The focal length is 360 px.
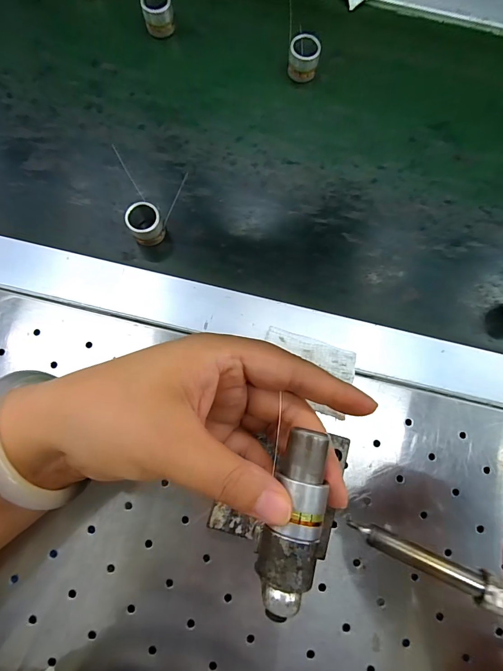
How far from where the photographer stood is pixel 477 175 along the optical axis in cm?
29.5

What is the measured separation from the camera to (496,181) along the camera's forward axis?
29.4cm

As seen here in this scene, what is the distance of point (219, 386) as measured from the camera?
16.7 cm

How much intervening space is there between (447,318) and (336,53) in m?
0.253

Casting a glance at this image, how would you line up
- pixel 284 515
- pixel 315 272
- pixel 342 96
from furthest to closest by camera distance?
pixel 342 96 → pixel 315 272 → pixel 284 515

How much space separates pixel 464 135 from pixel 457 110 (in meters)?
0.023

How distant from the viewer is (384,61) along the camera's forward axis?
31.6cm

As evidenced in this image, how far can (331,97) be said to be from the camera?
31.1 cm

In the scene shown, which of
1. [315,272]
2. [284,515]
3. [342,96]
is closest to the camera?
[284,515]

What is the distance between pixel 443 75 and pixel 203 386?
1.125 feet

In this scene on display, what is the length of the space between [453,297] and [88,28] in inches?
15.44

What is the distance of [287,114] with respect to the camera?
0.309 metres

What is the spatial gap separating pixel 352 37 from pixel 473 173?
164mm

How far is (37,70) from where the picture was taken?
1.027 feet

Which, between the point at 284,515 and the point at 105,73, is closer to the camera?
the point at 284,515

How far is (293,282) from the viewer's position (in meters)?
0.276

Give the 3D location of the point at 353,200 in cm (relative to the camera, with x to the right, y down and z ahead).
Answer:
(8.3, -11.0, 29.2)

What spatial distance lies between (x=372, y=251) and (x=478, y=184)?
0.356ft

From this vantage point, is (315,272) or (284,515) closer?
(284,515)

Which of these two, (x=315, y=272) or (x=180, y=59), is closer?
(x=315, y=272)

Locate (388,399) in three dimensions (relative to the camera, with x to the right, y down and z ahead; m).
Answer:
(0.119, 0.056, 0.311)

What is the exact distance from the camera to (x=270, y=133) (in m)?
0.305

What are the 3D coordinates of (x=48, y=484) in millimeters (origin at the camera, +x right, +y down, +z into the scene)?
(-98, 72, 174)
